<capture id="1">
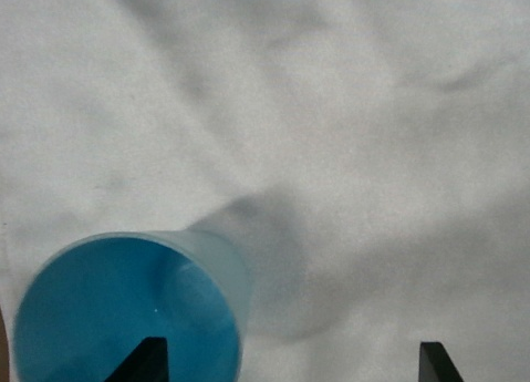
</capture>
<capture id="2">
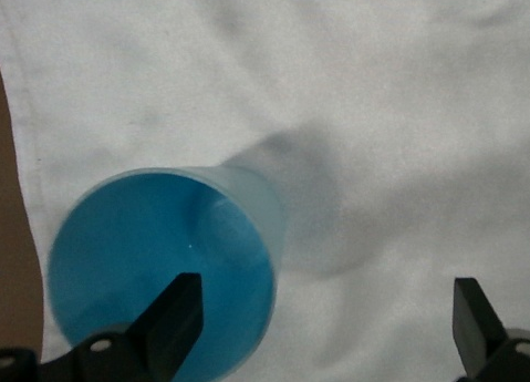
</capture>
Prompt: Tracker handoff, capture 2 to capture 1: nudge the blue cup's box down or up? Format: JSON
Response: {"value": "down"}

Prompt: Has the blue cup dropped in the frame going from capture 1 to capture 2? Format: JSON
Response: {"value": "no"}

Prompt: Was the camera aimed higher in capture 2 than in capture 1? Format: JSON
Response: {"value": "no"}

